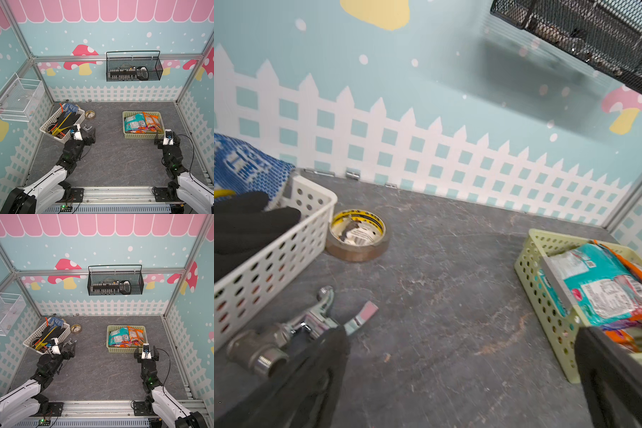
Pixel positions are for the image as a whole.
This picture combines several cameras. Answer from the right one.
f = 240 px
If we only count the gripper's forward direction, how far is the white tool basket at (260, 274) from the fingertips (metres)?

0.112

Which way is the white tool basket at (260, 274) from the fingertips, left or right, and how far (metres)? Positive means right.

-0.185

